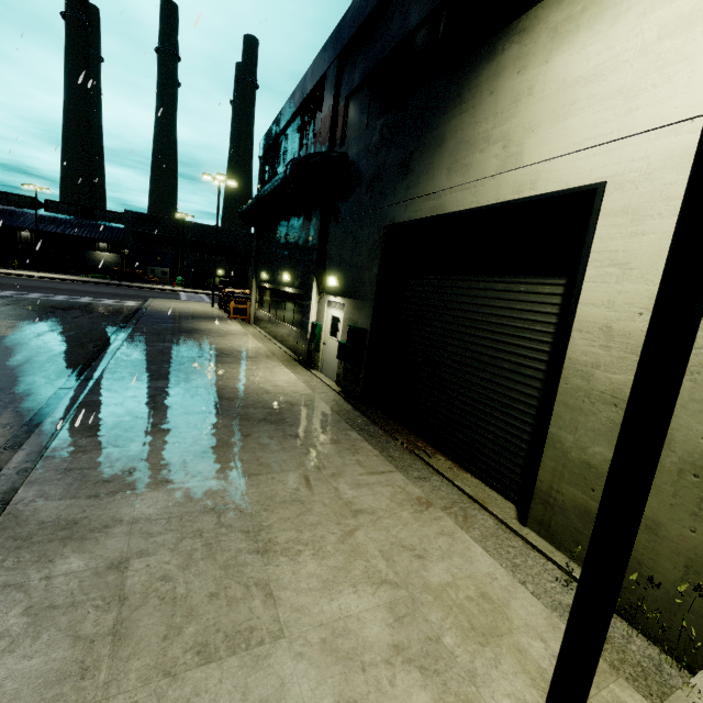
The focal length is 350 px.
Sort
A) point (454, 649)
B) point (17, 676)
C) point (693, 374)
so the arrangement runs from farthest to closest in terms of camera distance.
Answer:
1. point (693, 374)
2. point (454, 649)
3. point (17, 676)

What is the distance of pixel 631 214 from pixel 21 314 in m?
22.6

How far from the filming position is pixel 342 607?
3219 millimetres

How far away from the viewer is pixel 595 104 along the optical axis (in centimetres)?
428

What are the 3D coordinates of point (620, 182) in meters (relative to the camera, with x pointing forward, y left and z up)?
(4.01, -3.07, 1.92)

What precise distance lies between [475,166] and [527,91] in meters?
1.17

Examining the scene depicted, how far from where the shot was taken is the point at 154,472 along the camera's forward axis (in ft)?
16.2

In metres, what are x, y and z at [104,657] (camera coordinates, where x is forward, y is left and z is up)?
(2.58, 1.81, -2.24)

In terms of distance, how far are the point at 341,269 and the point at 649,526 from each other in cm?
903

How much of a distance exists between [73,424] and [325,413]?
4.65 meters

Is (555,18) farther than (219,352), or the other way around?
(219,352)

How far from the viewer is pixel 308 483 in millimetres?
5145

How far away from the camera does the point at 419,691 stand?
2.62 m

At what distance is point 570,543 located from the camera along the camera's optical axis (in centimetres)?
437

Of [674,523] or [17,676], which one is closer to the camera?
[17,676]

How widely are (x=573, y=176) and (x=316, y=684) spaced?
19.4ft

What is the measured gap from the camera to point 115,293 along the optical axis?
1271 inches

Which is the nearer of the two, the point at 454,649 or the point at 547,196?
the point at 454,649

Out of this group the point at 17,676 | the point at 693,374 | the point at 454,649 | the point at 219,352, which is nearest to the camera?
the point at 17,676

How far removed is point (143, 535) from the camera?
12.4 feet

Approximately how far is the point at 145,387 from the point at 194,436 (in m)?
3.07

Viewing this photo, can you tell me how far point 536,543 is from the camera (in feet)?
15.1

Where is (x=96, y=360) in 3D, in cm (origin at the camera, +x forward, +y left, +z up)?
(978, 711, -26)
